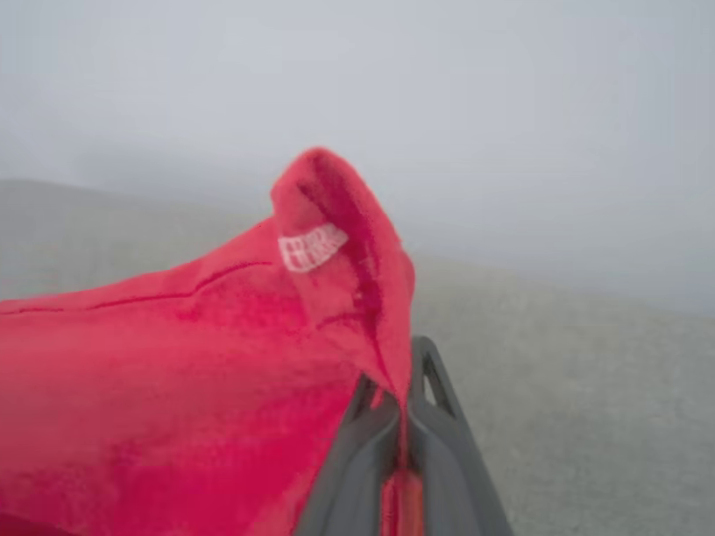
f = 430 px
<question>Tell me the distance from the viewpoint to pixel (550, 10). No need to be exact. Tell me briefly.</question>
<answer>Pixel (550, 10) sits 11 inches from the camera.</answer>
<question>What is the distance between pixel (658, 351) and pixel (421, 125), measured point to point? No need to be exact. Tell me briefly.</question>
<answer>The actual distance between pixel (658, 351) and pixel (421, 125) is close to 11 inches.</answer>
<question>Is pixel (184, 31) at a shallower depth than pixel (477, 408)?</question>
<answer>no</answer>
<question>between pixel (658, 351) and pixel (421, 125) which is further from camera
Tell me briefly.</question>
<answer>Of pixel (658, 351) and pixel (421, 125), the more remote from the camera is pixel (421, 125).</answer>
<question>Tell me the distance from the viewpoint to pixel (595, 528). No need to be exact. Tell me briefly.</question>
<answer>The z-distance from the camera to pixel (595, 528) is 8 inches.</answer>
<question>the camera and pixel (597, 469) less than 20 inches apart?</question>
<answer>yes</answer>
